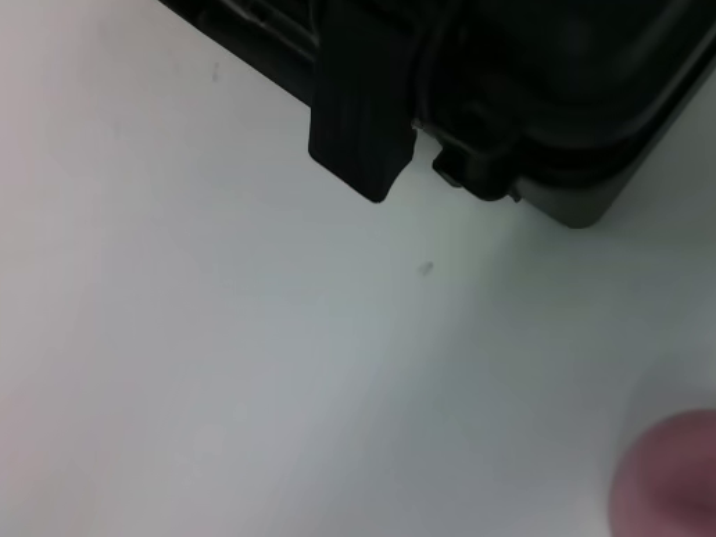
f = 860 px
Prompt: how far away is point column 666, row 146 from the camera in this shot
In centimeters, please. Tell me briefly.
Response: The estimated depth of point column 666, row 146 from the camera is 29.2 cm.

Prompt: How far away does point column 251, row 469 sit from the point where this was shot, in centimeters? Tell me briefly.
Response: Point column 251, row 469 is at a depth of 31.3 cm.

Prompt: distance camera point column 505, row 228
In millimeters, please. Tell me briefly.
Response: Measured from the camera, point column 505, row 228 is 300 mm away.

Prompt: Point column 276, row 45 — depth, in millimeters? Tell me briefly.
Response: The distance between the lens and point column 276, row 45 is 307 mm.

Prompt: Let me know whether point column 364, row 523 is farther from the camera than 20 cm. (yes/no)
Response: Yes

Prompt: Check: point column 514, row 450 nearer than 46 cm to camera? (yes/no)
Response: Yes

